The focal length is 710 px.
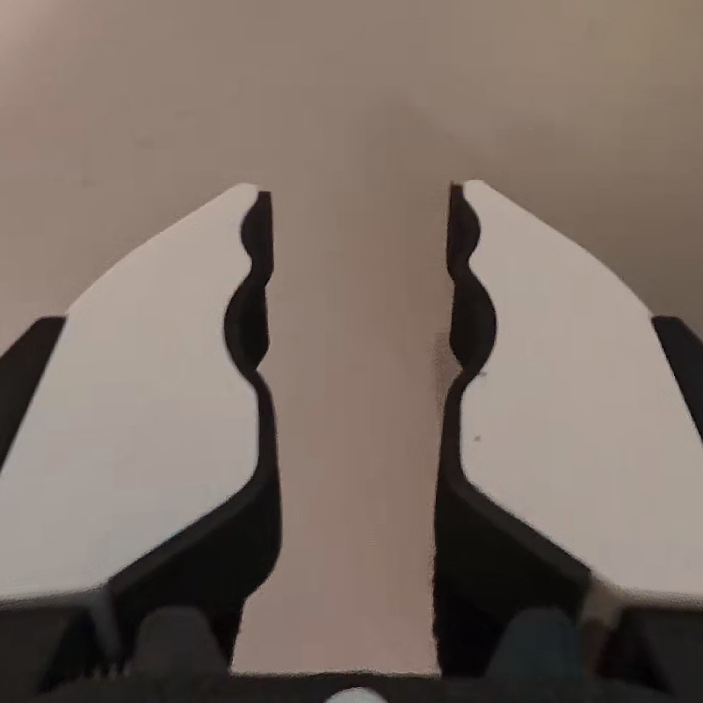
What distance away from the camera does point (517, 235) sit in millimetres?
107

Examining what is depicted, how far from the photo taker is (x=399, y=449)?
0.683 feet

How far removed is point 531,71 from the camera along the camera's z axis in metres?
0.181

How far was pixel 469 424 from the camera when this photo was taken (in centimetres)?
7.9

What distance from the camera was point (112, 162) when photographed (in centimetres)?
26.2

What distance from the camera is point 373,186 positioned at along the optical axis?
0.208 meters
